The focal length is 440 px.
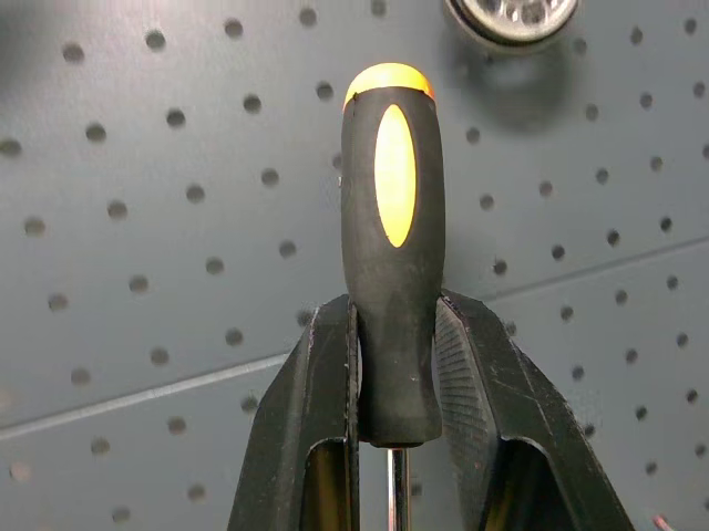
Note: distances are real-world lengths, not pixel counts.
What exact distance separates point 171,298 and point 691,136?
24.6 cm

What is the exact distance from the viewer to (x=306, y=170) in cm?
17.3

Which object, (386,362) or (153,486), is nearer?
(386,362)

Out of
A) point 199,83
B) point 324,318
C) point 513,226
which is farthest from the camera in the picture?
point 513,226

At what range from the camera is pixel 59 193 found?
0.156 meters

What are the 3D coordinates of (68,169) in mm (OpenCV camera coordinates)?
(-102, -35, 156)

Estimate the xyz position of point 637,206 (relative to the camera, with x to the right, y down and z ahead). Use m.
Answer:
(0.134, -0.029, 0.203)

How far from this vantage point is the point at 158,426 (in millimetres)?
172

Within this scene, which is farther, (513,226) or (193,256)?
(513,226)

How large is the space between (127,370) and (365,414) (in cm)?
11.8

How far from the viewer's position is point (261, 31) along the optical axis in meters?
0.166

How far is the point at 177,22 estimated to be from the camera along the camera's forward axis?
160 millimetres

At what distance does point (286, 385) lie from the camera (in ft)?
0.236

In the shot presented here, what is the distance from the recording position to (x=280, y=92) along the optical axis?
0.554ft

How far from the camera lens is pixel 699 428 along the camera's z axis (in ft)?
0.728

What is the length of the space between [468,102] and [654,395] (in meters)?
0.170

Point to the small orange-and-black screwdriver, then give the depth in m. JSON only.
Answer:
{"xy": [390, 210], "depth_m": 0.093}

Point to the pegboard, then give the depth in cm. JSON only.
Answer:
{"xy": [166, 277], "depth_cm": 16.7}

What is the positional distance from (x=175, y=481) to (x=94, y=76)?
0.517 ft
